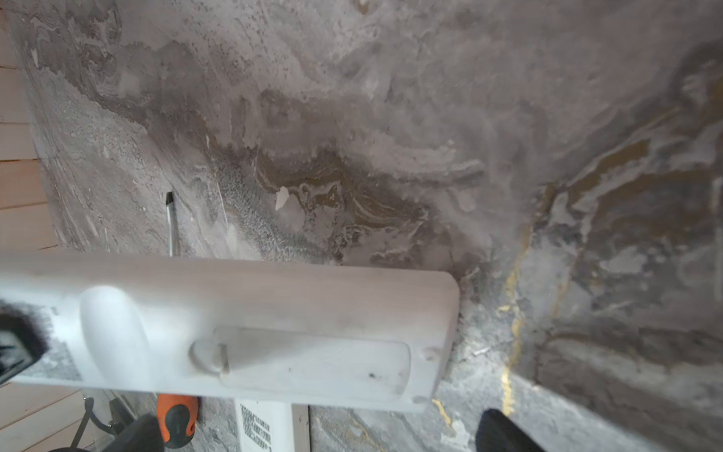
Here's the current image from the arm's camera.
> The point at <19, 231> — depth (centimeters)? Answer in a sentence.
Relative to the camera, the point at <19, 231> sits at a depth of 44.5 cm.
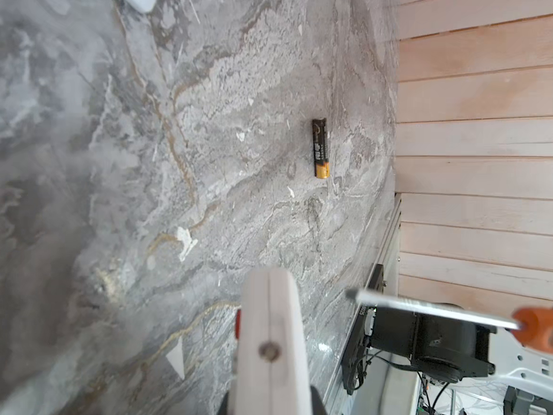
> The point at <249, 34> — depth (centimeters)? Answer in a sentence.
Relative to the camera, the point at <249, 34> sits at a depth of 16.7 cm.
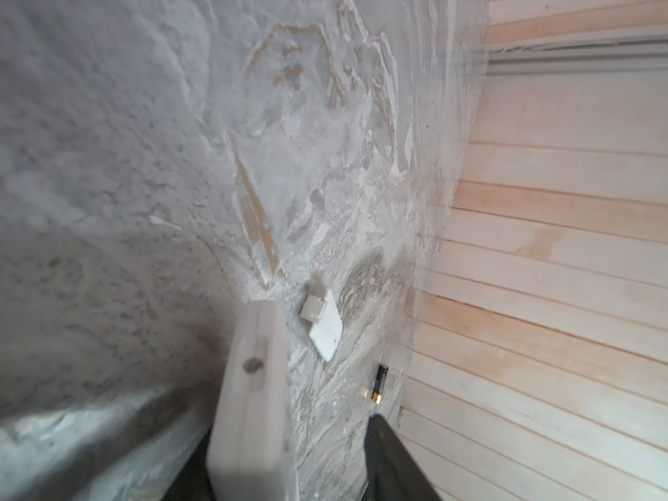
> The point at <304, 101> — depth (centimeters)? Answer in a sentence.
Relative to the camera, the point at <304, 101> sits at a depth of 11.6 cm.
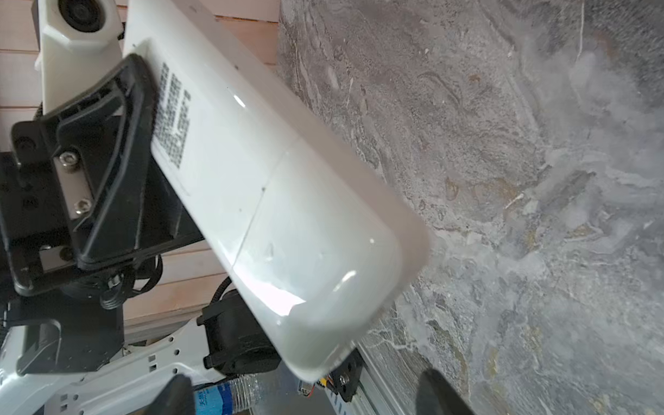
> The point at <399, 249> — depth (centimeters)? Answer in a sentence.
Relative to the camera, the point at <399, 249> sits at a depth of 7.5 cm.
